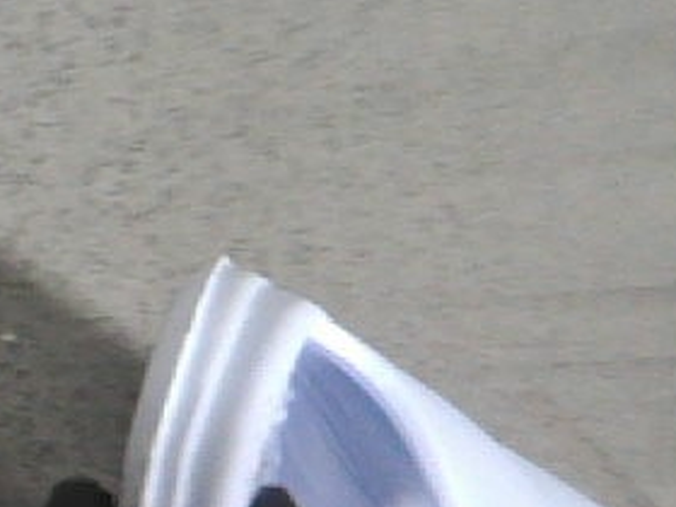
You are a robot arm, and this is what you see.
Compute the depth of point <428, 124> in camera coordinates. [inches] 16.1 inches
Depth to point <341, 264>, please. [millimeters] 353 millimeters
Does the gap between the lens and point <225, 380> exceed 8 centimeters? yep
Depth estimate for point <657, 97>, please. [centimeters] 62.0 centimeters
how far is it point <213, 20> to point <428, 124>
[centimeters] 11.8 centimeters
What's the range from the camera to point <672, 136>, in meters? 0.632 meters
